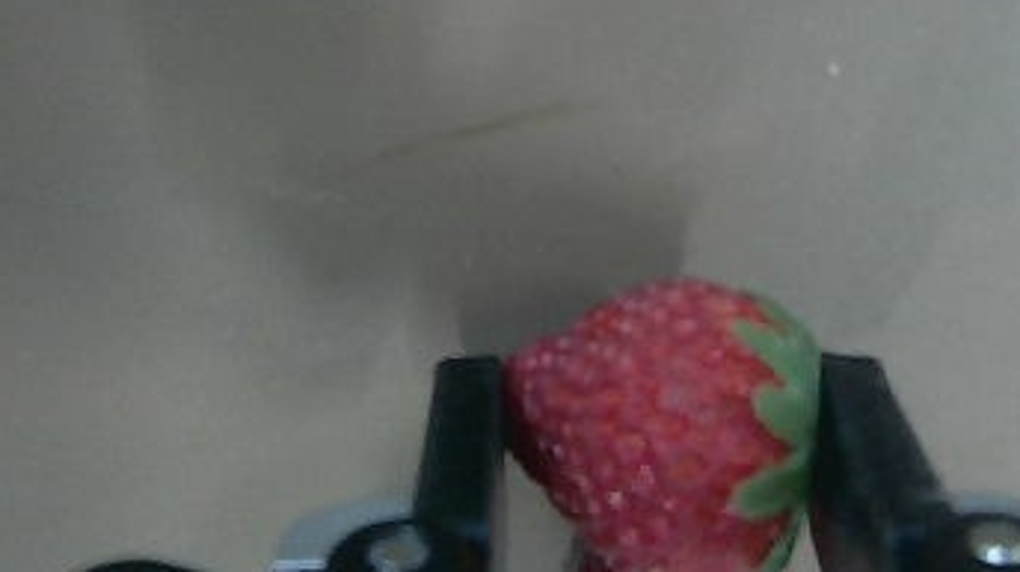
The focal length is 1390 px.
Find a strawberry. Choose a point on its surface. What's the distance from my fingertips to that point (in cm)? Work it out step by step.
Where the fingertips would meet: pixel (660, 442), depth ≈ 15.9 cm
Strawberry: pixel (665, 413), depth ≈ 13.5 cm
Ahead = object depth - fingertip depth = 13.5 - 15.9 = -2.4 cm
Right of the fingertips ≈ -0.1 cm
Down from the fingertips ≈ -0.9 cm
Total distance = √(ahead² + right² + down²) = √((-2.4)² + (-0.1)² + (-0.9)²) = 2.6 cm
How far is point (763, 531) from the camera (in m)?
0.14
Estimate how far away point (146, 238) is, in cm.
14.3
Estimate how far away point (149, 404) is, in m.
0.15
